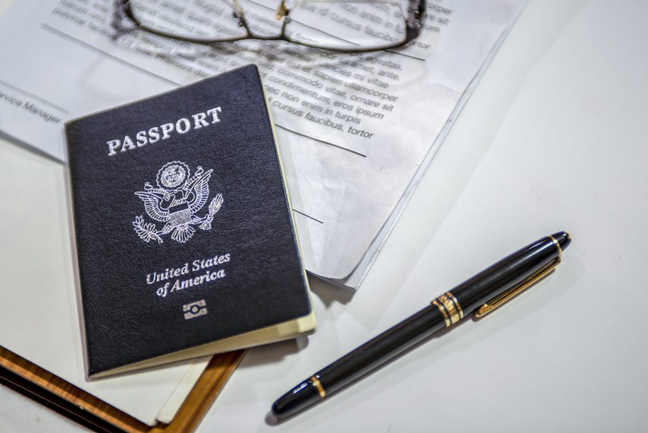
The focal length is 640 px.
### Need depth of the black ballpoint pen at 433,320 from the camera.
24.6 centimetres

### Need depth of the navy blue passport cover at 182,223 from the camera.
25.5 centimetres

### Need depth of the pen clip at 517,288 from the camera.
25.6 centimetres

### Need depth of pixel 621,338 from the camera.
24.8 centimetres

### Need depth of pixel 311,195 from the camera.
26.9 centimetres

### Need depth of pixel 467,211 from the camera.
27.0 centimetres

